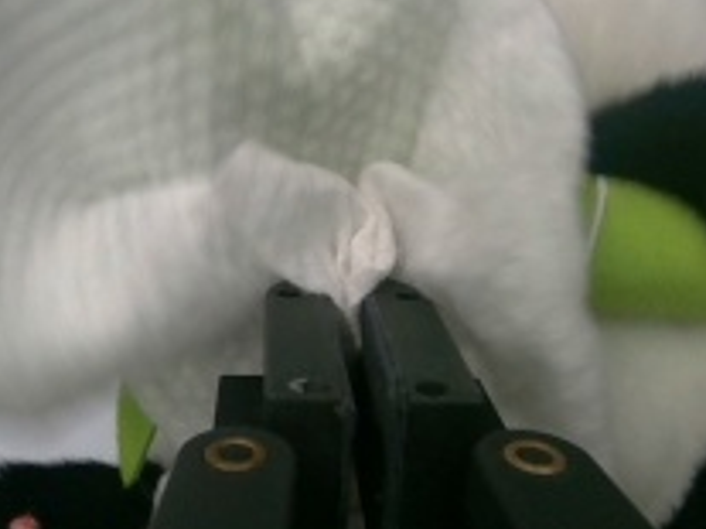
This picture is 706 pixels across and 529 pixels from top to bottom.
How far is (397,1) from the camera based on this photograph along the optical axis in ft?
0.44

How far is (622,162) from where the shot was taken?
4.89 inches

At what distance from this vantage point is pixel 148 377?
0.12m

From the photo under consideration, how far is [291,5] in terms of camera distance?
0.13 metres

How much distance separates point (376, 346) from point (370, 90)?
2.44 inches

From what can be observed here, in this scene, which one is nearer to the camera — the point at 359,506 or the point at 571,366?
the point at 359,506

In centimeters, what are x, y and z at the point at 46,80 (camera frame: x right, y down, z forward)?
(-4.8, -2.9, 11.2)

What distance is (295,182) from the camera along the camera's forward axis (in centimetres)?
12.2

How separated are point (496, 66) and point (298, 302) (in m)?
0.06

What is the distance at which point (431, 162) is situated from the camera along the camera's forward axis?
13.9 centimetres

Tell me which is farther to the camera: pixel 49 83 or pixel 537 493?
pixel 49 83

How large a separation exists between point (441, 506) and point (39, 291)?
69 mm

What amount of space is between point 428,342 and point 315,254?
37 mm

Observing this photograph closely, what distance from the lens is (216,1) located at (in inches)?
4.82

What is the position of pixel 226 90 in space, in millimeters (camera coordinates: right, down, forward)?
(-22, -30, 126)

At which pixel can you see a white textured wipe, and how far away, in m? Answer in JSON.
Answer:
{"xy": [107, 158], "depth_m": 0.120}

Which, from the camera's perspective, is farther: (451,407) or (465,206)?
(465,206)

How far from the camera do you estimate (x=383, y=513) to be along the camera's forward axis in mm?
80
